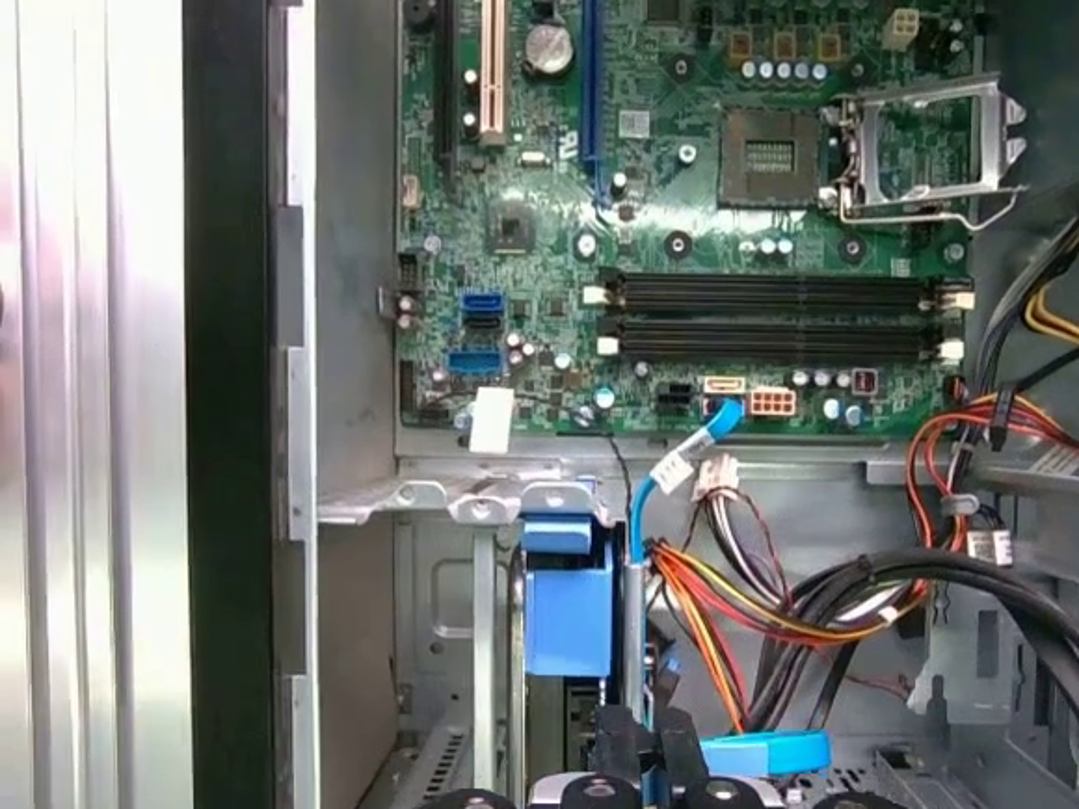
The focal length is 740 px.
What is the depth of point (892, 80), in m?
0.314
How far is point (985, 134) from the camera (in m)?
0.293
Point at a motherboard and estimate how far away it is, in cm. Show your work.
Position in the image: (629, 251)
Opposite edges: (396, 211), (952, 219)
Size in the image = √((952 − 396)² + (219 − 211)²) = 556 px
Actual size ≈ 23.6 cm
Depth = focal length × actual size ÷ size in the image = 740 × 23.6 ÷ 556 = 31.4 cm
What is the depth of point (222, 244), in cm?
16.2
